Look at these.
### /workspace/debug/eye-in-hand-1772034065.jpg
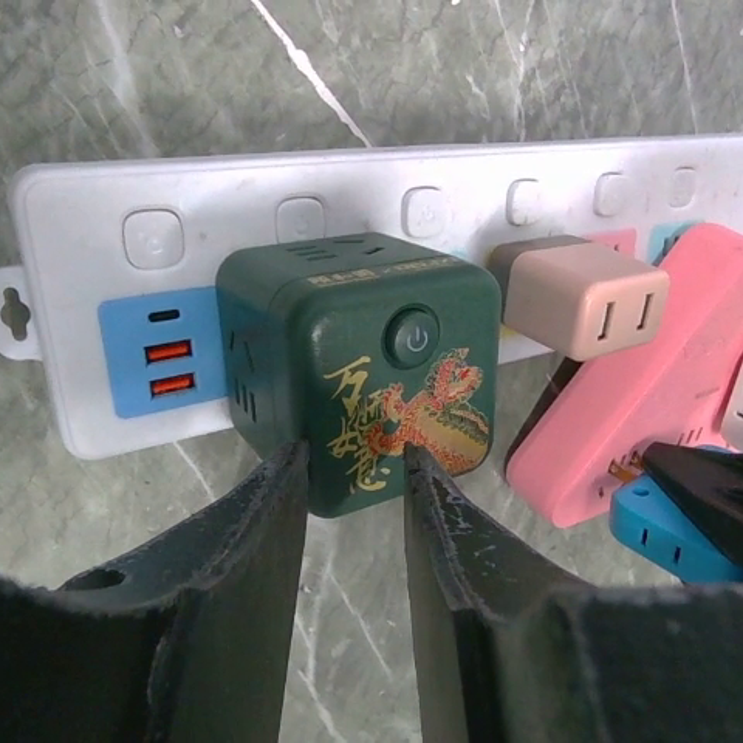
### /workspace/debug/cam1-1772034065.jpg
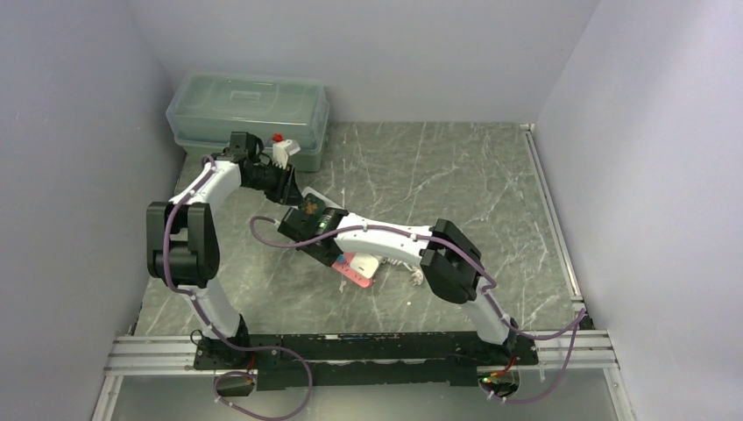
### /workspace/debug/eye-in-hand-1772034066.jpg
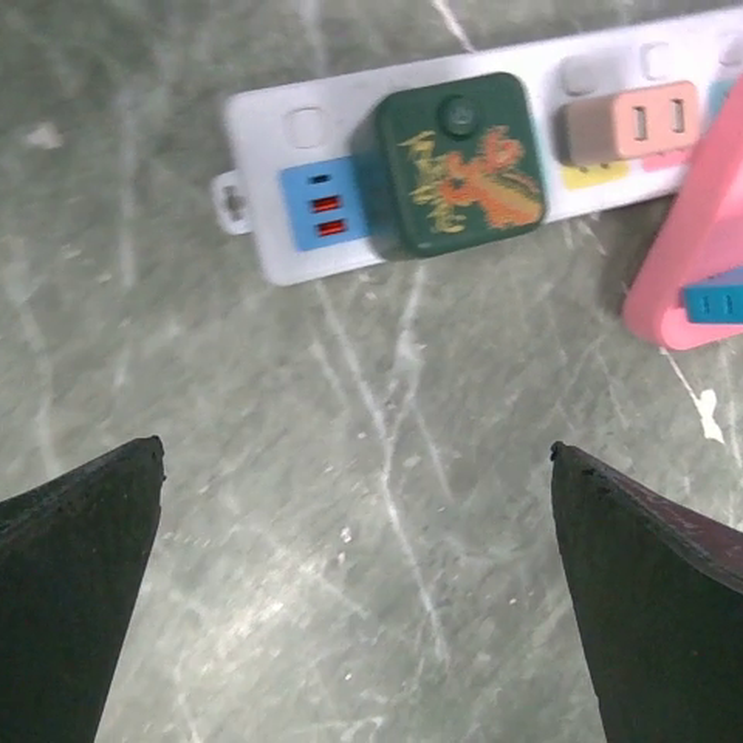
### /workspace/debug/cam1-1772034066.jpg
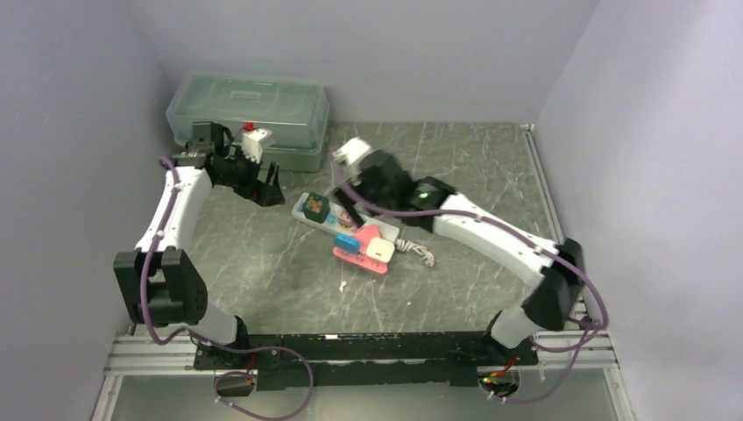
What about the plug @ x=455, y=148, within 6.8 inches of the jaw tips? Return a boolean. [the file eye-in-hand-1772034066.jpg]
True
